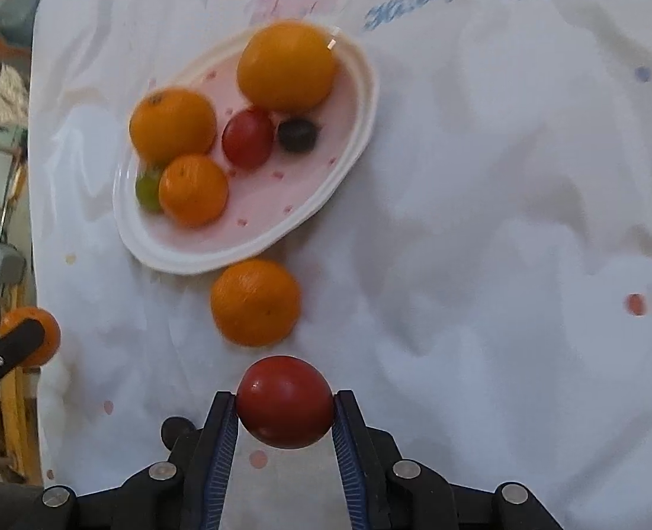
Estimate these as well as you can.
Input: Depth reading at the loose mandarin at (255, 301)? Reply in plain English.
Output: It's about 169 mm away.
Input: Any idea how far the spot at pixel (544, 342) is from the loose mandarin at (255, 301)? Reply in plain English.
Output: Just about 132 mm.
Input: Measure the straight-line distance from the spot at pixel (216, 29) to the red tomato at (284, 410). Reply in plain English.
Output: Estimated: 320 mm.
Input: How far from the camera would you say the red tomato at (284, 410) is? Reply in plain English.
Output: It's 104 mm away.
Input: Compute the depth of the spot at pixel (216, 29) in camera coordinates. Reply in plain English.
Output: About 270 mm.
